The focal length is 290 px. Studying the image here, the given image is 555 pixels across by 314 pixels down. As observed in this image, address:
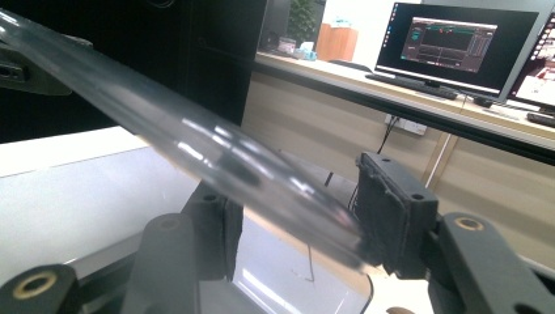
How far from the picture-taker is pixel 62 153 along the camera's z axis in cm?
41.7

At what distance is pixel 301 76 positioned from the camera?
1083 millimetres

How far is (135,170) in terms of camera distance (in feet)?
0.882

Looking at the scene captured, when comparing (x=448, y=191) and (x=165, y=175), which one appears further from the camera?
(x=448, y=191)

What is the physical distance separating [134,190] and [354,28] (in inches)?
119.79

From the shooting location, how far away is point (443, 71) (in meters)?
1.418

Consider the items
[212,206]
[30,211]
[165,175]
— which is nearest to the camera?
[212,206]

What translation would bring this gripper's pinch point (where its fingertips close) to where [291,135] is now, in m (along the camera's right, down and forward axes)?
(0.072, -0.125, 1.503)

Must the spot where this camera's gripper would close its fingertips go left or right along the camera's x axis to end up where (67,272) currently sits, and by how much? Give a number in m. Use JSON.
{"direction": "left", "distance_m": 0.050}

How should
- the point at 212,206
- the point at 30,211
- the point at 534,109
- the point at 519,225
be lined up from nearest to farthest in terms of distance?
the point at 212,206 < the point at 30,211 < the point at 519,225 < the point at 534,109

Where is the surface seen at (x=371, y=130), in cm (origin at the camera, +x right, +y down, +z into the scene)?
(44.1, -12.2, 133.2)

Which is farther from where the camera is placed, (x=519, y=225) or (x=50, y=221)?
(x=519, y=225)

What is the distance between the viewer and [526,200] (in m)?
1.083

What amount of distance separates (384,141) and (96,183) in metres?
1.237

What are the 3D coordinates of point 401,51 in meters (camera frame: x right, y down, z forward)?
(0.662, -0.558, 1.508)

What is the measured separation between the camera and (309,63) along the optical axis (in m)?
1.614

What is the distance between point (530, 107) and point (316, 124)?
94.8 centimetres

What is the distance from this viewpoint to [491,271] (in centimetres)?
5.3

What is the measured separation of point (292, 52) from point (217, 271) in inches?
74.52

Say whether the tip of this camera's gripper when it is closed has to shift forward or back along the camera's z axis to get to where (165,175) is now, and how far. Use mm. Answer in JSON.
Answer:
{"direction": "forward", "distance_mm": 181}

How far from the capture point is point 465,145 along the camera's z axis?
115.6cm

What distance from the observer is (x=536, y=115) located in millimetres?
1180

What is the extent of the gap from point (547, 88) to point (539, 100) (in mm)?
51

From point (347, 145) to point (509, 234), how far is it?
75.3 cm

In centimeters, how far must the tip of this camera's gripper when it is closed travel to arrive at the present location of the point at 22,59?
16.3

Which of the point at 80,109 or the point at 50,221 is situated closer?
the point at 50,221

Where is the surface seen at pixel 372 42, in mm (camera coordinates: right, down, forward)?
(943, -1125, 2800)
